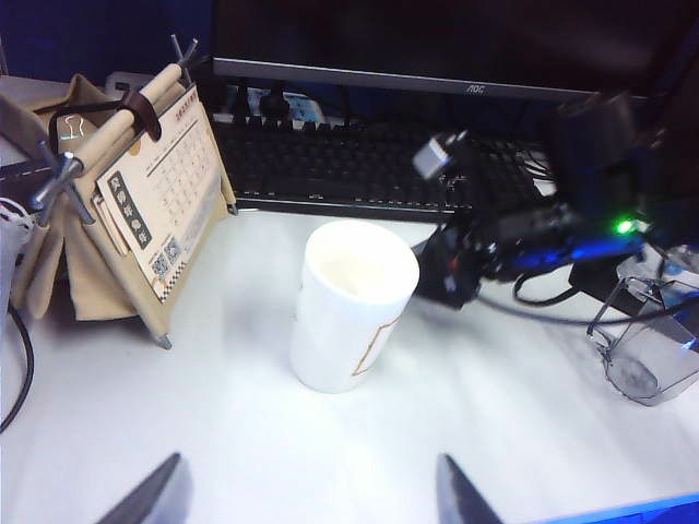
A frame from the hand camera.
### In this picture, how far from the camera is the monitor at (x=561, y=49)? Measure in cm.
around 61.4 centimetres

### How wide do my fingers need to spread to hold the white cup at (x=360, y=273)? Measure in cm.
around 7.3 centimetres

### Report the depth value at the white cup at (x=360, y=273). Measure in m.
around 0.364 metres

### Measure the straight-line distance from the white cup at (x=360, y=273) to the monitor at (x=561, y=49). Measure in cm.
around 44.5 centimetres

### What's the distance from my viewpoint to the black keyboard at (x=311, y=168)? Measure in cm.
around 57.1 centimetres

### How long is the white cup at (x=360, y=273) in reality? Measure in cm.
around 13.8 centimetres

